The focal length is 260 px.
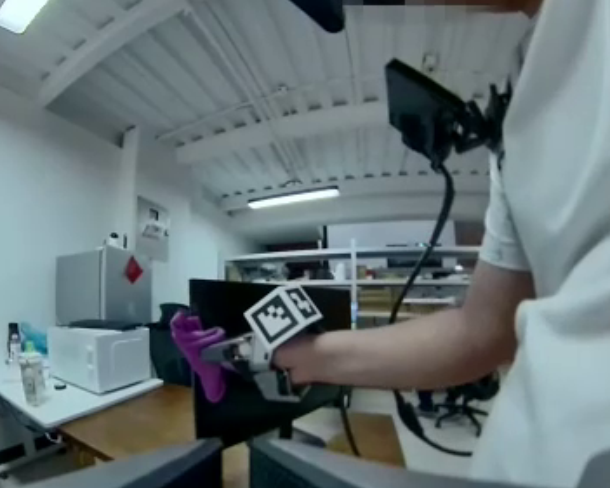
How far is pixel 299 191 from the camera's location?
3.104 metres

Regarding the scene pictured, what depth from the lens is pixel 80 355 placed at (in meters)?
0.694

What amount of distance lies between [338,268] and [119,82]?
2.991m

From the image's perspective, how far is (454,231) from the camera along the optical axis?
5.209 meters

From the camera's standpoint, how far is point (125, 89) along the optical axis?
1705mm

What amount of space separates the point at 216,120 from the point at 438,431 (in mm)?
3363

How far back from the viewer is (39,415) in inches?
15.96

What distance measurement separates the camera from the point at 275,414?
1.722ft

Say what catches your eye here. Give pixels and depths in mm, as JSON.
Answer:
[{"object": "cloth", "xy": [192, 351], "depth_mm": 373}]

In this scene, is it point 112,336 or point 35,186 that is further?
point 35,186

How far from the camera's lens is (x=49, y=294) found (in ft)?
3.962

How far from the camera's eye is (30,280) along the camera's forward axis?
3.566 feet

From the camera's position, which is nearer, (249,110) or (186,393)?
(186,393)

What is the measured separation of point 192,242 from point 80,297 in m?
1.859

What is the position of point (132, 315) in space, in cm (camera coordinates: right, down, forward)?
(-110.2, 42.8, 140.7)

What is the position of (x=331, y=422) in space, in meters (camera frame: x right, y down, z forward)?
(0.118, 0.566, 0.748)

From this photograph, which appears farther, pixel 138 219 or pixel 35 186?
pixel 138 219

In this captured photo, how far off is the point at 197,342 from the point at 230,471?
0.336 meters
